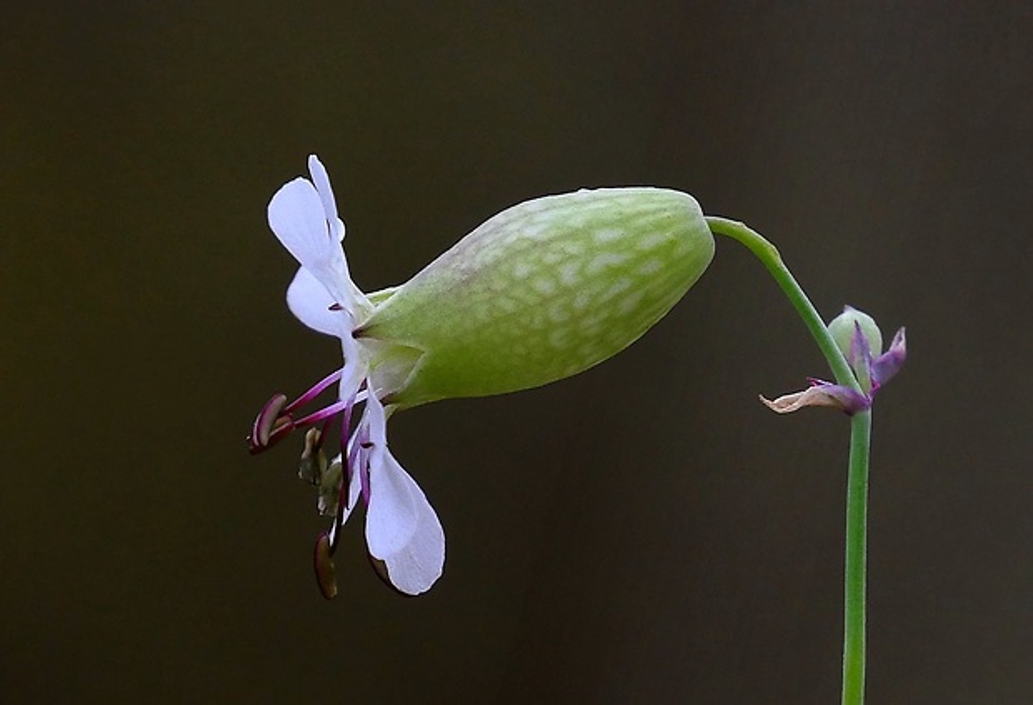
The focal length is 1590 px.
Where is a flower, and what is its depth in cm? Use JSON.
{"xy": [462, 337], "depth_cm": 6.8}
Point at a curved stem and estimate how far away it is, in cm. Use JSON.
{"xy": [790, 294], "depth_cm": 7.1}
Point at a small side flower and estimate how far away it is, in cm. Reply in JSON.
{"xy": [860, 362], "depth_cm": 7.5}
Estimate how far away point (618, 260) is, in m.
0.070
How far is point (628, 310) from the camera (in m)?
0.070
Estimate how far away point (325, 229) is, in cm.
6.6
